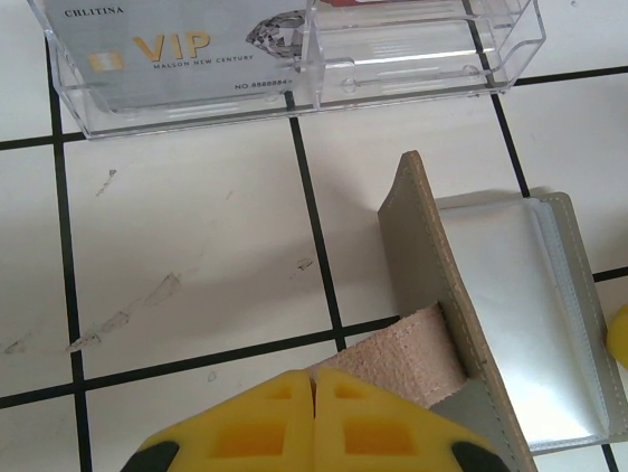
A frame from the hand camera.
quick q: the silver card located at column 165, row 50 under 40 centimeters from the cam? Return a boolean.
True
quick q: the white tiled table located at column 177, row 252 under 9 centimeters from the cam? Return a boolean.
False
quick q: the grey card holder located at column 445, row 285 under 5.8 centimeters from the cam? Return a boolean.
False
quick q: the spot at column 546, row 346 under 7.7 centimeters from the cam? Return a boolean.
False
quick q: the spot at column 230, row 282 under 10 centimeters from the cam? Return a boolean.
False
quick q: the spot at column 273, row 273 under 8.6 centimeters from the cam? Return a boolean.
False
